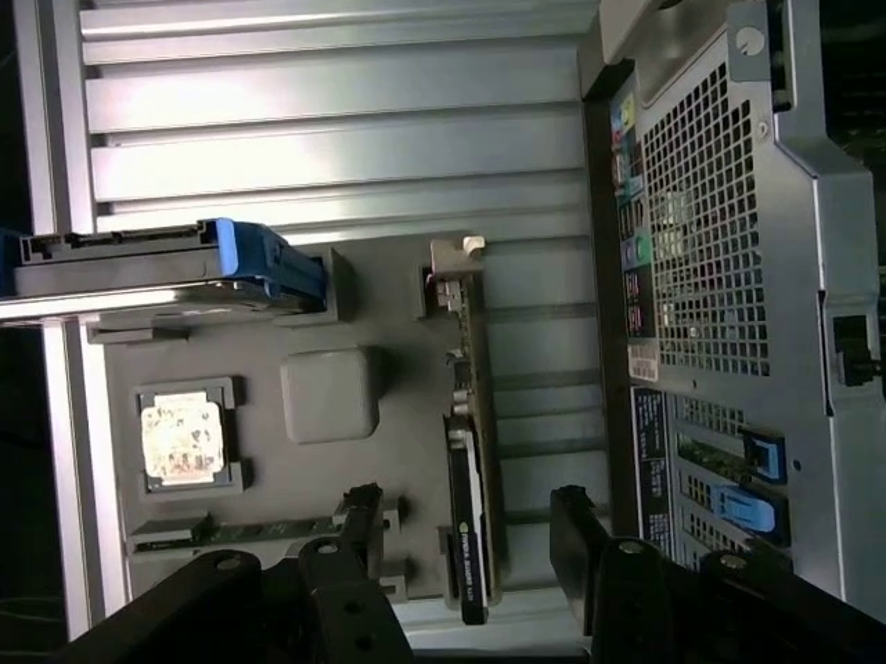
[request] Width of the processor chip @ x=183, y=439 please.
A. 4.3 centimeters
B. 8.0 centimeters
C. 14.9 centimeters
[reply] A.
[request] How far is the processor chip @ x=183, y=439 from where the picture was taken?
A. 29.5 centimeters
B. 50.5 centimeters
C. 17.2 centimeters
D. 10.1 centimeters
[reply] A.
